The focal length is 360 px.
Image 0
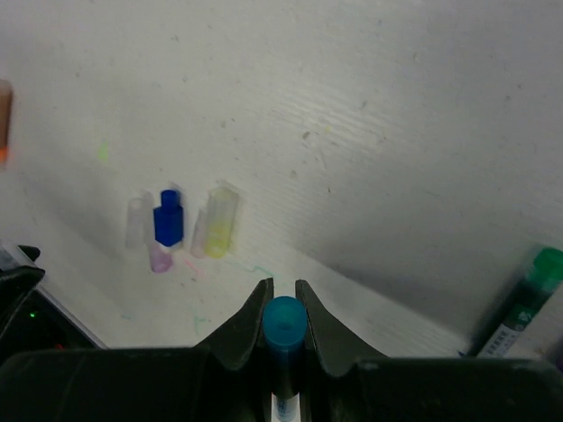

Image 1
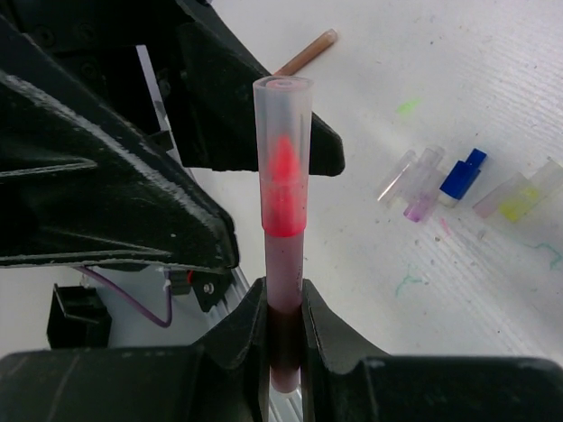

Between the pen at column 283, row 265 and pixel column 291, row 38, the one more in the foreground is the pen at column 283, row 265.
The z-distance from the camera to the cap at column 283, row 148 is 0.08 metres.
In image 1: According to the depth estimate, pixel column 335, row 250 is 0.31 metres from the camera.
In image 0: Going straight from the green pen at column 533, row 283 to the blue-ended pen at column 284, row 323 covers 0.08 metres.
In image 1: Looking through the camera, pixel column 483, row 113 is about 0.23 metres away.
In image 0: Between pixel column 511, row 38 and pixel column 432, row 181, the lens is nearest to pixel column 511, row 38.
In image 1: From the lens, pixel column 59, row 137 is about 0.08 metres away.
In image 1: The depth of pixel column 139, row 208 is 0.07 metres.
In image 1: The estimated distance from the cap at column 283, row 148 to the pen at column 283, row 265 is 0.04 metres.
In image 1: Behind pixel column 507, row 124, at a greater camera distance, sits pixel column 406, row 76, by 0.06 metres.
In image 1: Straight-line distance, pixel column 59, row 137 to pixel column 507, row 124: 0.24 metres.
